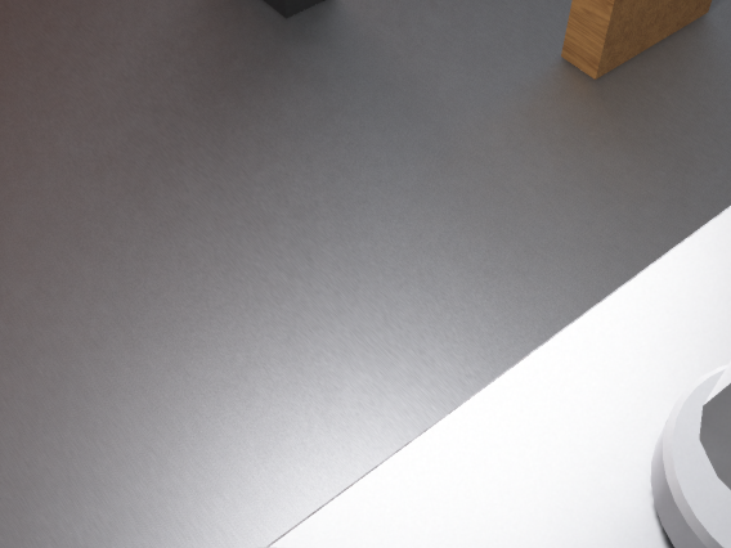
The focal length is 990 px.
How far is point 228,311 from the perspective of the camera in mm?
1534

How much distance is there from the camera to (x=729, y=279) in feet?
2.08

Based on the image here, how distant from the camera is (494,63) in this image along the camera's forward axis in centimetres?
192.2

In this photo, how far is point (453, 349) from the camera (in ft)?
4.90

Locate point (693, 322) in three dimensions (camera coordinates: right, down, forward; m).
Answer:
(0.203, 0.030, 0.613)

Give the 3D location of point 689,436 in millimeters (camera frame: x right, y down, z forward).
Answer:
(170, 86, 522)

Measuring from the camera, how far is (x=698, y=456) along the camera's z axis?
51.5 cm

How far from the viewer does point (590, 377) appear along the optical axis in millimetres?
587

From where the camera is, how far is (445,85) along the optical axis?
1879mm

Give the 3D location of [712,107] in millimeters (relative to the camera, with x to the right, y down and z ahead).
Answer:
(647, -311, 1847)

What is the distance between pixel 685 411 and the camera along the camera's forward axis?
53.2 centimetres

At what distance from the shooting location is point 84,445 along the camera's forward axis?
4.540ft
